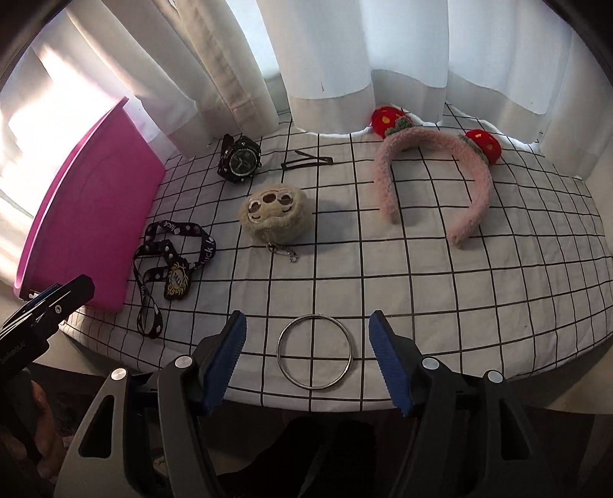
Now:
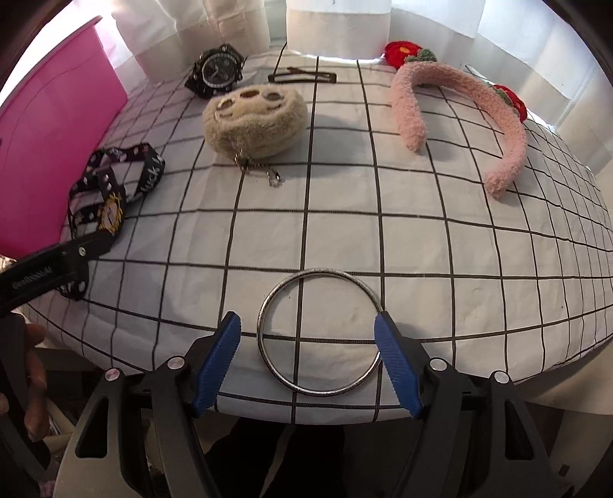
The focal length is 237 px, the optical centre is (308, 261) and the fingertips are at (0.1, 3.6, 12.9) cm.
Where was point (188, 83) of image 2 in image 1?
[220, 172]
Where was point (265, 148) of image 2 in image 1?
[284, 238]
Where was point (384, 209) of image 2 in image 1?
[365, 273]
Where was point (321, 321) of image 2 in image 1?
[324, 346]
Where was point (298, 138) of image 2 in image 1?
[307, 225]
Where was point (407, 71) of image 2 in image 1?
[386, 148]
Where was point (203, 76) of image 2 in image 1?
[231, 168]
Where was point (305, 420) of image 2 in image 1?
[317, 408]
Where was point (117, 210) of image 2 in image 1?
[182, 275]
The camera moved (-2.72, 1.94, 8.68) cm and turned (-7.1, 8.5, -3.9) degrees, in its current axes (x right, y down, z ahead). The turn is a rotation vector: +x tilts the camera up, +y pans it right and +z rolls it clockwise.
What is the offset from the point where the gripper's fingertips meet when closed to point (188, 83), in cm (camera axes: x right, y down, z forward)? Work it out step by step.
Match in image 1: (220, 172)
Lens distortion: too large to triangulate
Depth by eye ≈ 16.5 cm
Right of the camera ≈ -12.1 cm
Down from the camera ≈ -18.1 cm
From the fingertips = (right, down, depth) - fingertips = (-12.1, -18.1, 16.5) - (0.1, 3.6, 12.9) = (-12.2, -21.7, 3.6) cm
Between the fingers? no
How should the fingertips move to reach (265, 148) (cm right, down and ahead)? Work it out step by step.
Match in image 1: (284, 238)
Lens distortion: too large to triangulate
Depth by eye ≈ 14.1 cm
Right of the camera ≈ -2.8 cm
Down from the camera ≈ -7.4 cm
From the fingertips = (right, down, depth) - fingertips = (-2.8, -7.4, 14.1) - (0.1, 3.6, 12.9) = (-2.9, -11.0, 1.2) cm
Between the fingers? no
